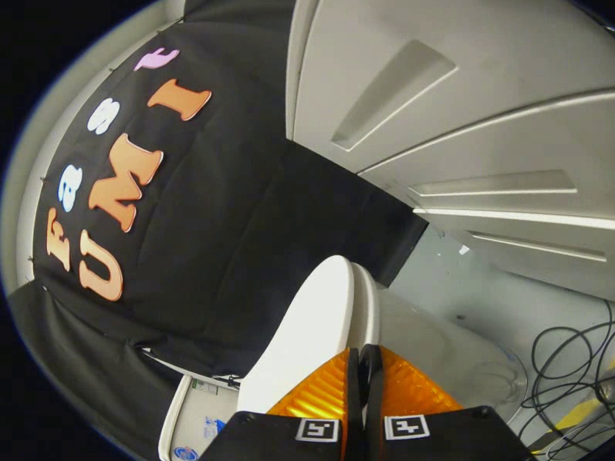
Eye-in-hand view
measured depth of pixel 201,210 (centimeters) = 83.2
range to pixel 286,212 (centimeters) = 88.9
depth reading for pixel 250,158 (centimeters) = 82.4
